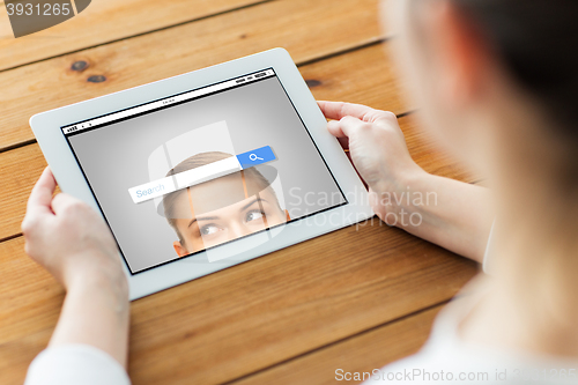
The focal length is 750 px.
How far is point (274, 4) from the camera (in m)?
0.840
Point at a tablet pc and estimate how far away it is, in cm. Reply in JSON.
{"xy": [204, 169], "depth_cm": 63.2}
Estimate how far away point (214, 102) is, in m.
0.663
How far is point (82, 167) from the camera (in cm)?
61.9
